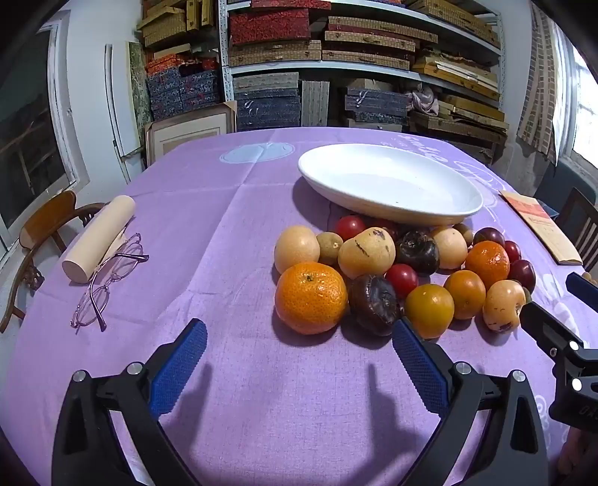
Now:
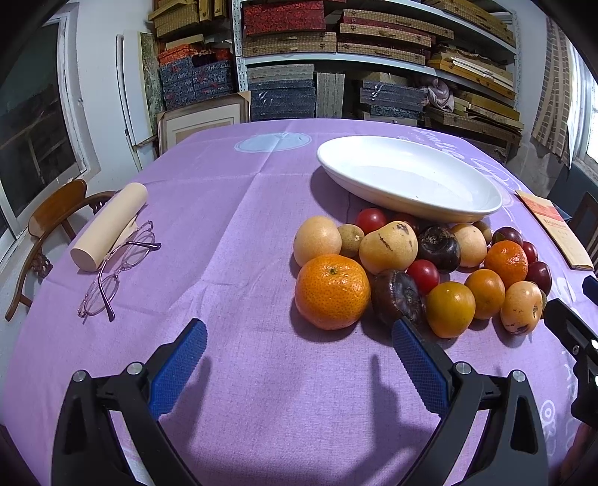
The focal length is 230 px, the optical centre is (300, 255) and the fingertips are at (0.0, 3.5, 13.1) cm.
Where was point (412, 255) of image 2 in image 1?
[389, 260]
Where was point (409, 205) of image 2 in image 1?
[387, 211]
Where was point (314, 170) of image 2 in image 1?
[296, 179]
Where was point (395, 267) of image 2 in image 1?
[372, 272]
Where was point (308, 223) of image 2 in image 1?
[287, 233]
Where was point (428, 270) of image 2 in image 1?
[406, 273]
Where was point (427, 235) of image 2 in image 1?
[405, 239]
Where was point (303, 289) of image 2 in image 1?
[281, 296]
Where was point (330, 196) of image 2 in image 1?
[311, 204]
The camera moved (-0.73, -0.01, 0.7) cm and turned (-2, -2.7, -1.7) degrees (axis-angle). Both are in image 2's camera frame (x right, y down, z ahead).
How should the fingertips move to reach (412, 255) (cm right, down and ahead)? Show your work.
In image 1: (389, 260)
Lens distortion: too large to triangulate
Depth ≈ 15.2 cm
Right of the camera ≈ 8.0 cm
Down from the camera ≈ 0.0 cm
From the fingertips = (right, down, depth) - fingertips = (8.0, 0.0, 15.2) - (0.0, 3.5, 13.1) = (8.0, -3.5, 2.1) cm
Between the fingers? no
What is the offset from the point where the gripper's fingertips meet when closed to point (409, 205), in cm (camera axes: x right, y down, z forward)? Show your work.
In image 1: (387, 211)
Lens distortion: too large to triangulate
Depth ≈ 18.2 cm
Right of the camera ≈ 9.5 cm
Down from the camera ≈ -4.4 cm
From the fingertips = (right, down, depth) - fingertips = (9.5, -4.4, 18.2) - (0.0, 3.5, 13.1) = (9.5, -7.9, 5.1) cm
Between the fingers? no
